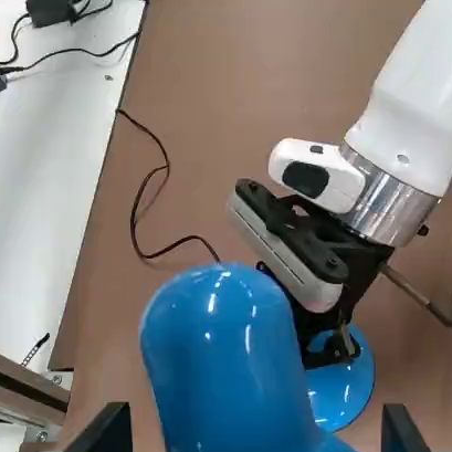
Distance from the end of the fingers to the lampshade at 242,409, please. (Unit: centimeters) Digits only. 2.0
